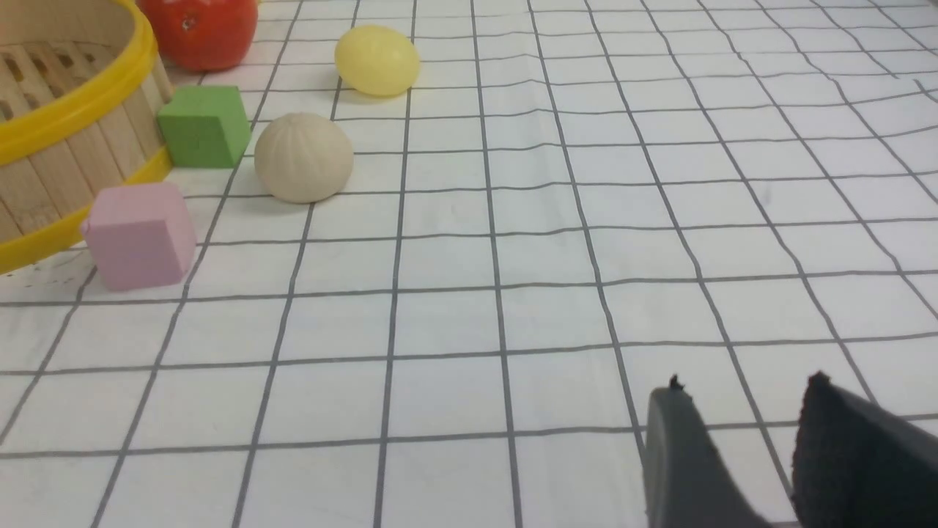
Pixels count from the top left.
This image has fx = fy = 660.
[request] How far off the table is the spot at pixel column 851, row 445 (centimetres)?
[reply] ~12.8 cm.
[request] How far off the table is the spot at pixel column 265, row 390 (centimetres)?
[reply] ~0.0 cm.
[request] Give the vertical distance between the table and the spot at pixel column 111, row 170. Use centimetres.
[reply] ~2.5 cm.
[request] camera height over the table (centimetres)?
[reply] ~21.7 cm.
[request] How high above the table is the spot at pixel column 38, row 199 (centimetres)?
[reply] ~3.0 cm.
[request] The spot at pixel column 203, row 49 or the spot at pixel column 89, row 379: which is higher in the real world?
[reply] The spot at pixel column 203, row 49.
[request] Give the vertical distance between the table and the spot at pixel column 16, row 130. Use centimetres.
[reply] ~6.4 cm.
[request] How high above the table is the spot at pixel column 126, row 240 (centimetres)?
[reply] ~2.9 cm.
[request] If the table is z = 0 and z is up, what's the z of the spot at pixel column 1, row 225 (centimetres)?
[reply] ~2.4 cm.
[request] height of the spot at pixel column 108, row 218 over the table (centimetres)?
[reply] ~3.8 cm.
